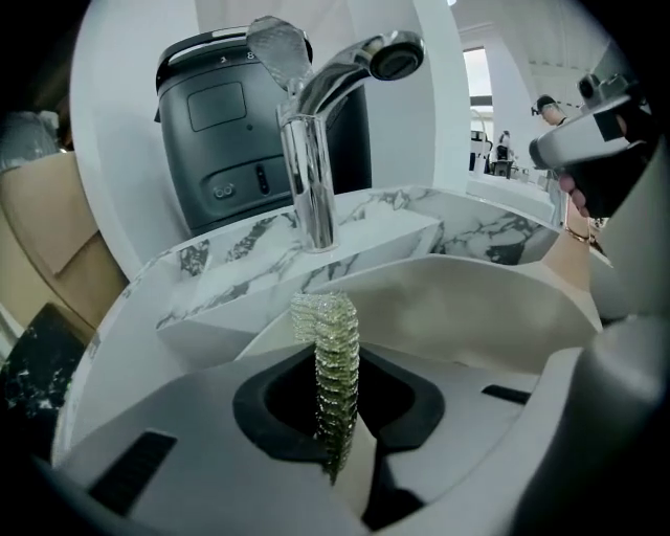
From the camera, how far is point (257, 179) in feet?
1.38

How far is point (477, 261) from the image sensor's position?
10.7 centimetres

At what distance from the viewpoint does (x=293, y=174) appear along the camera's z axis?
0.13m

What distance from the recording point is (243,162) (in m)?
0.38

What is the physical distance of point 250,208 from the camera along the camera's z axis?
44.8 cm

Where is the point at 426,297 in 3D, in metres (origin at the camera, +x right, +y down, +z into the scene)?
(0.090, 0.033, 0.139)

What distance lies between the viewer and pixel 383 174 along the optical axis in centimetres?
46.1

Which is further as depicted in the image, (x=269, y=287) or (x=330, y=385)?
(x=269, y=287)

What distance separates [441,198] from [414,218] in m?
0.06

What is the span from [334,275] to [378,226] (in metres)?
0.11

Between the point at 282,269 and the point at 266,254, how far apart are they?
4.3 centimetres

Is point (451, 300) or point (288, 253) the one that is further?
point (288, 253)

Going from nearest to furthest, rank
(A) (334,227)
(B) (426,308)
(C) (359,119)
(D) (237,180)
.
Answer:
(B) (426,308)
(A) (334,227)
(D) (237,180)
(C) (359,119)

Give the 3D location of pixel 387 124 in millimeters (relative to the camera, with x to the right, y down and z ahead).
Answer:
(157, -401, 354)

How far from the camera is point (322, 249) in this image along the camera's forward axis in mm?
176

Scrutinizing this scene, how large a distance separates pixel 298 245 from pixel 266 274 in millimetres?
59

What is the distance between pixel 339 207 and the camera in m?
0.22
